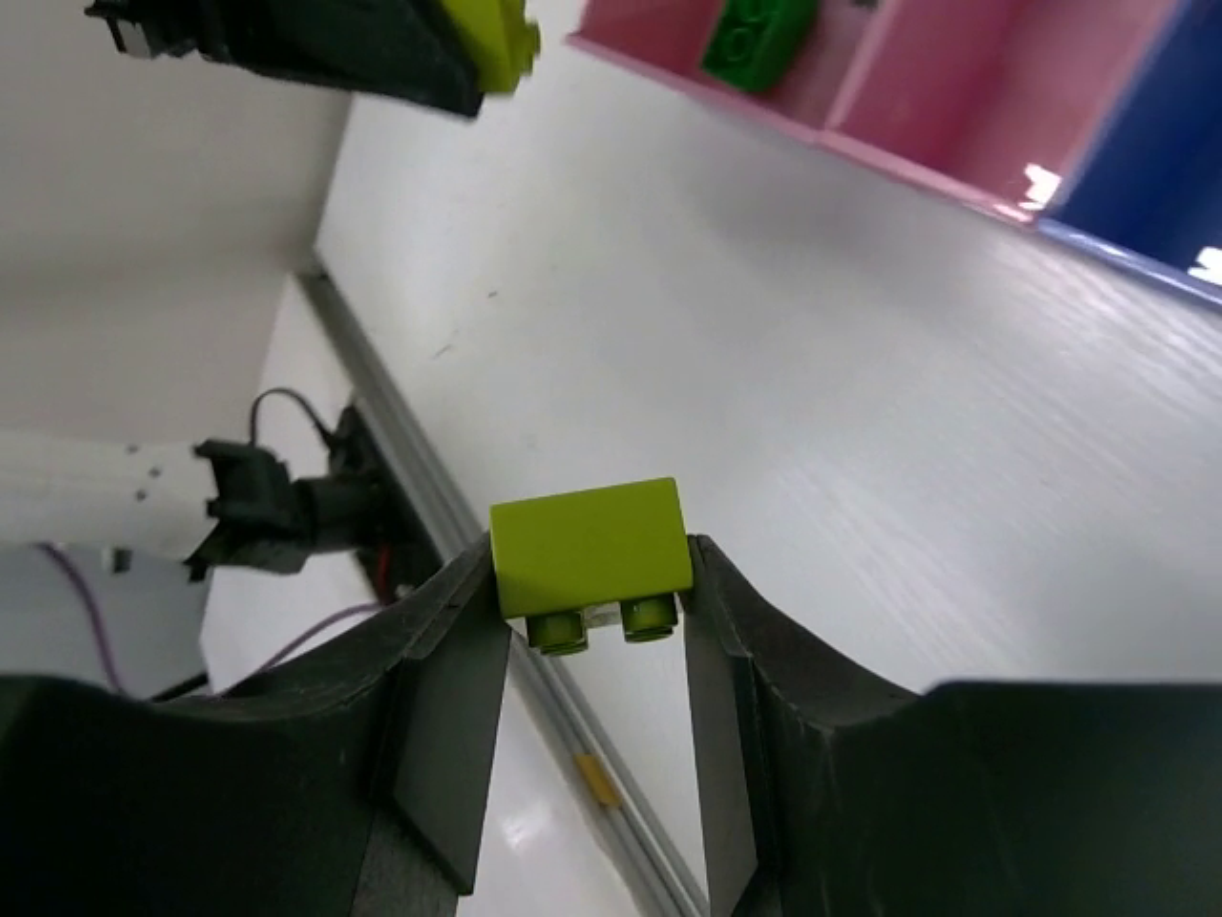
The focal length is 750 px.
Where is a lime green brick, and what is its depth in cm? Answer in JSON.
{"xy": [569, 553], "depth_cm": 12.6}
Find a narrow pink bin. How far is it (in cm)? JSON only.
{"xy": [974, 100], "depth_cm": 26.6}
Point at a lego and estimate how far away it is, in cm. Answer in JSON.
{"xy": [760, 33], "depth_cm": 31.5}
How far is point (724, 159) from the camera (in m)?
0.356
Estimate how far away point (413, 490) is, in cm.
57.8
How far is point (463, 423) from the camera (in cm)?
53.3
